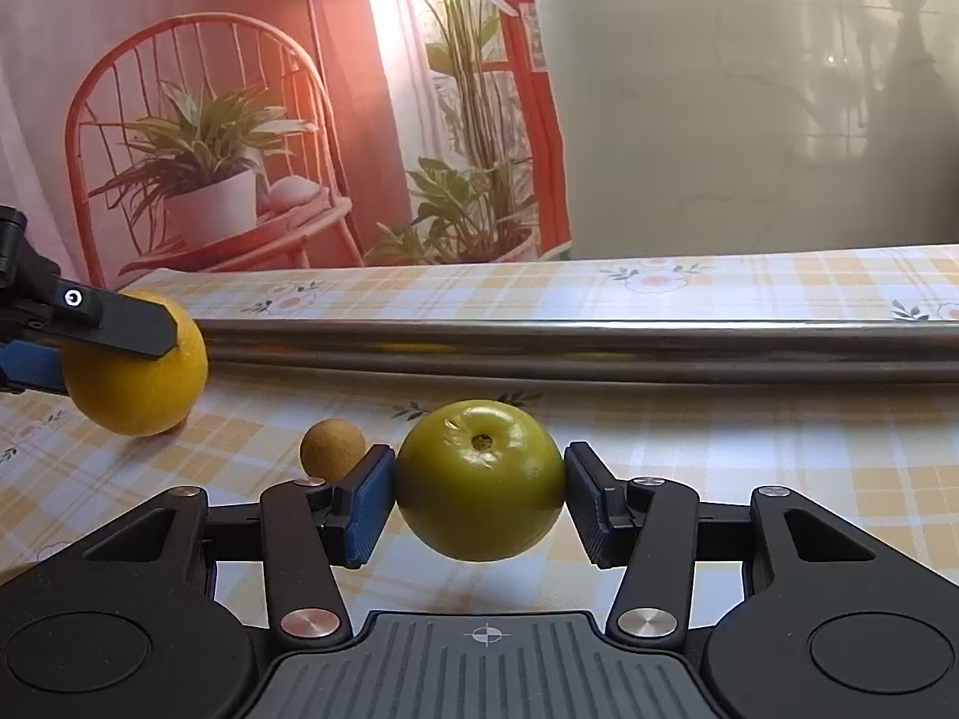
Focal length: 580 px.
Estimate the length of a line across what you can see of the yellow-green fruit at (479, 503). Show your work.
Physical size ~ 3.8 cm
Edge pixels: (479, 400), (479, 560)
Apparent size = 560 - 400 = 160 px
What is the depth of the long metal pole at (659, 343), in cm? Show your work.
Physical size ~ 2.6 cm
Edge pixels: (659, 322), (659, 382)
Apparent size = 382 - 322 = 60 px
Distance from the camera = focal length * physical size / apparent size = 580 * 2.6 / 60 = 25.1 cm
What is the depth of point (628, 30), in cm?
111.5
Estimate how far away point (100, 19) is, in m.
0.56
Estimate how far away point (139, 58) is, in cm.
61.6
